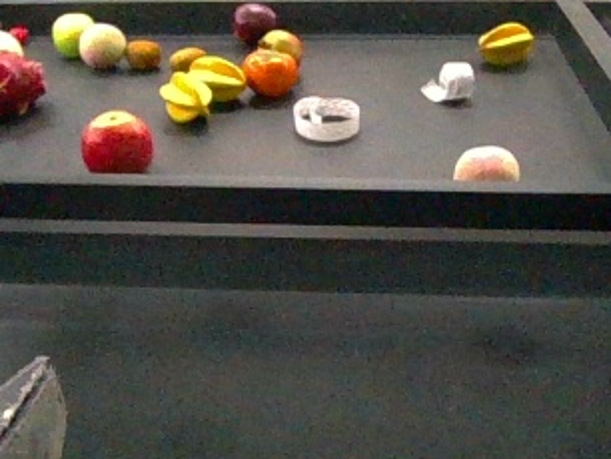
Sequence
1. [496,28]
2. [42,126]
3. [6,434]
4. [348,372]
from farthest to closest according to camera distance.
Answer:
[496,28]
[42,126]
[348,372]
[6,434]

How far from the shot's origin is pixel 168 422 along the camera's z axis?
695 millimetres

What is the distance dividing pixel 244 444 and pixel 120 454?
10.3 centimetres

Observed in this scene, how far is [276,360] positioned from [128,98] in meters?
0.684

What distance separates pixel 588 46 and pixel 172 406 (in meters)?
0.918

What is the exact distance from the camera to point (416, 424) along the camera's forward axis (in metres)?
0.689

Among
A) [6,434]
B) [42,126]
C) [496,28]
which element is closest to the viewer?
[6,434]

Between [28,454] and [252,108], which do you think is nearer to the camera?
[28,454]

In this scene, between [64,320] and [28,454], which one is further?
[64,320]

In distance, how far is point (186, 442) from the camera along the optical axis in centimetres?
67.8

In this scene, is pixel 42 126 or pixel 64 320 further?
pixel 42 126

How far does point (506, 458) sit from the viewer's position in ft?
2.152

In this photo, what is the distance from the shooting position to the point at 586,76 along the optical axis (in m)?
1.260

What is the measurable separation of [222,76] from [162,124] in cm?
12.6

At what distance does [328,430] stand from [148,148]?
0.532 metres

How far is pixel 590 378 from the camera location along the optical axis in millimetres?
729

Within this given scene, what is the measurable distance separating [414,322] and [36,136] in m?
0.678

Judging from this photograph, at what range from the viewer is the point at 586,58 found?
126.8 cm

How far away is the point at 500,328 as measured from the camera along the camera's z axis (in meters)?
0.788

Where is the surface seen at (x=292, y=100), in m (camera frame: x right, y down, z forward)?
(-0.021, -0.207, 1.273)

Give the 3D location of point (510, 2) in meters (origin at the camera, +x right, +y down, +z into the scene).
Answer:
(0.387, -0.429, 1.484)

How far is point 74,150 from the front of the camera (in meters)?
1.136

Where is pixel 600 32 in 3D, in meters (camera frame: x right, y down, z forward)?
(0.495, -0.331, 1.320)
